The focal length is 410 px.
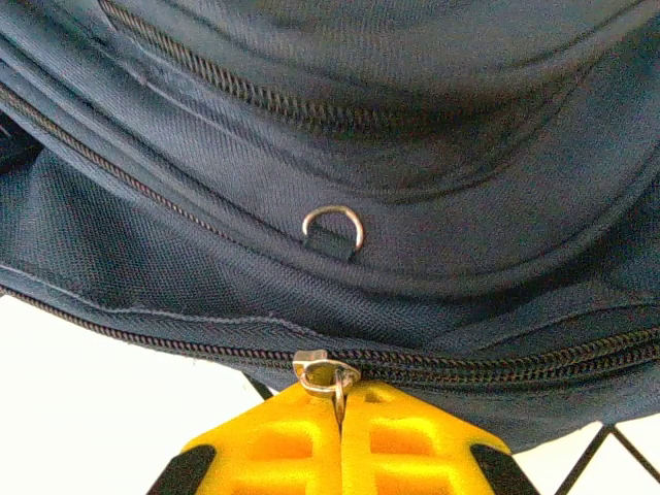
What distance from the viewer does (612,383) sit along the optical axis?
8.8 cm

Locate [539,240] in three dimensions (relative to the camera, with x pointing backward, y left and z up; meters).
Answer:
(-0.100, -0.052, 0.003)

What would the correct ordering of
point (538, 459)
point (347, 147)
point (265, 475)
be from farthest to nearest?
point (538, 459) > point (347, 147) > point (265, 475)

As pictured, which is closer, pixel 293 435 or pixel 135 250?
pixel 293 435

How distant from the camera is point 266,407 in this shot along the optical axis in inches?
3.00

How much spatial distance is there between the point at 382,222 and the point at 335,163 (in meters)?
0.017

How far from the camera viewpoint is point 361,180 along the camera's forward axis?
90 millimetres

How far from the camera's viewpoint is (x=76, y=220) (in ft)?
0.343

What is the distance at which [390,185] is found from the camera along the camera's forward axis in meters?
0.091

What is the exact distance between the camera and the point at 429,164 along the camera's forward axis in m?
0.091

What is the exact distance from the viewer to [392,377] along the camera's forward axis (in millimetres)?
83

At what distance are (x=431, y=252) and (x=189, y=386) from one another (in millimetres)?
107

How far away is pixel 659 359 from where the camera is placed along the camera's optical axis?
0.296ft

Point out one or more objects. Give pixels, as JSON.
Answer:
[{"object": "student bag", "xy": [413, 124]}]

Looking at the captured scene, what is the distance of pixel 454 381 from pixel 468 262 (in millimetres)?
28

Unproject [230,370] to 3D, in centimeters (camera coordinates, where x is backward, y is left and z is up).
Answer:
(-15.5, 3.8, -4.5)

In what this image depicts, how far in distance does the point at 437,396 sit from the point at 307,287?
0.037 m
